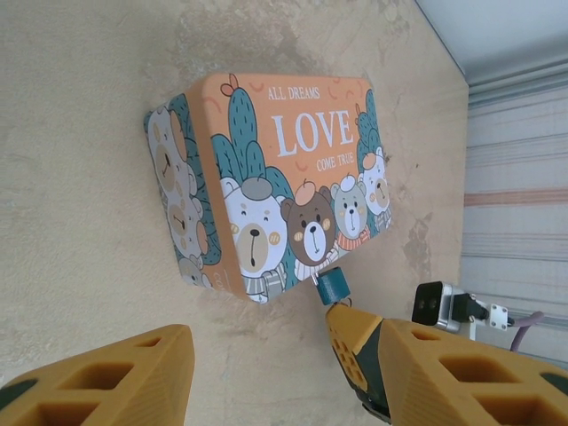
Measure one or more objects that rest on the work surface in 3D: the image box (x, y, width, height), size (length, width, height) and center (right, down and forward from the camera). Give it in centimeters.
1. orange bear print box: [144, 75, 247, 228], [16.9, 12.5, 7.4], [-0.1, -2.9, 26.3] cm

